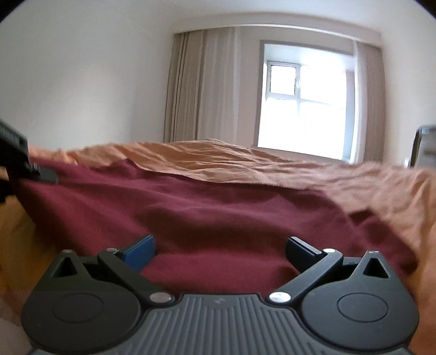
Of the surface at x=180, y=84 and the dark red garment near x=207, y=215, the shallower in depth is the dark red garment near x=207, y=215.
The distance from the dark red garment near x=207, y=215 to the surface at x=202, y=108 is 2.9 metres.
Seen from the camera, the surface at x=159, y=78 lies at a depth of 2.7 metres.
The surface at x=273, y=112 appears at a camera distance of 3.3 metres.
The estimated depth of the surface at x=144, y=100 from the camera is 2.5 metres.
